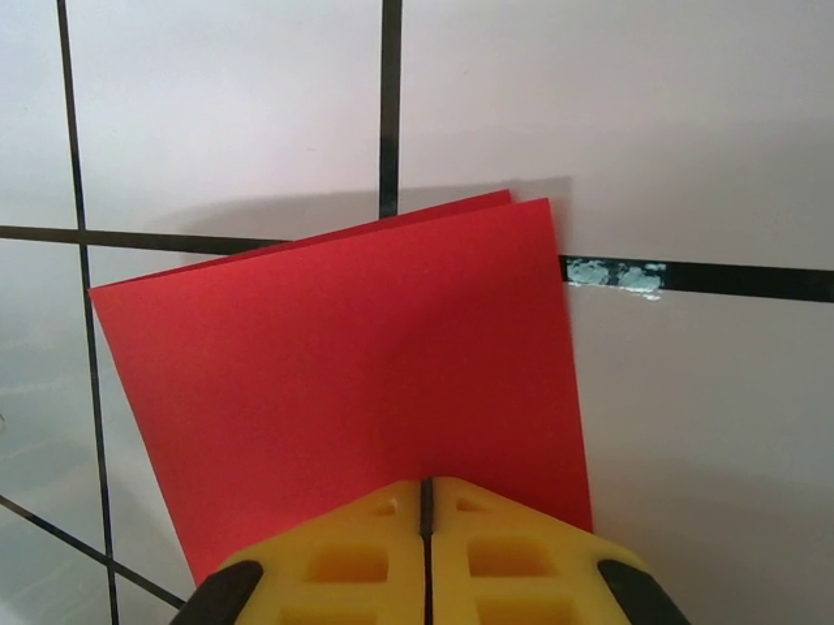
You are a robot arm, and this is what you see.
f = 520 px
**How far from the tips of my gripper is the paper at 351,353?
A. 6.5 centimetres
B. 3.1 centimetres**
B. 3.1 centimetres

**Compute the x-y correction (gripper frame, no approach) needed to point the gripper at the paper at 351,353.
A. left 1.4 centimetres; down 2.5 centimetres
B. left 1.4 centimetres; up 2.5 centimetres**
B. left 1.4 centimetres; up 2.5 centimetres

